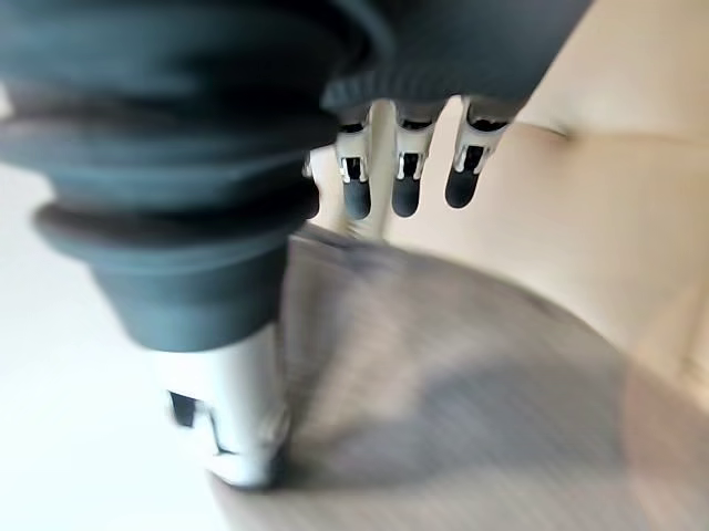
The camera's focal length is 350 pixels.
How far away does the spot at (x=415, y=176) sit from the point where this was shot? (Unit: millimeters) 168mm
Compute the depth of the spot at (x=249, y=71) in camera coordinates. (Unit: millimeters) 50mm
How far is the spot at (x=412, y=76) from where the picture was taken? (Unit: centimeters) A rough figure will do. 7cm
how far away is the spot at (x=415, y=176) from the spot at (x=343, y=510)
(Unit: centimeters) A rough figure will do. 14cm
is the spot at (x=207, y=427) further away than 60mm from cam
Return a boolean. True
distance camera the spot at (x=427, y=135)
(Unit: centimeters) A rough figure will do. 14cm
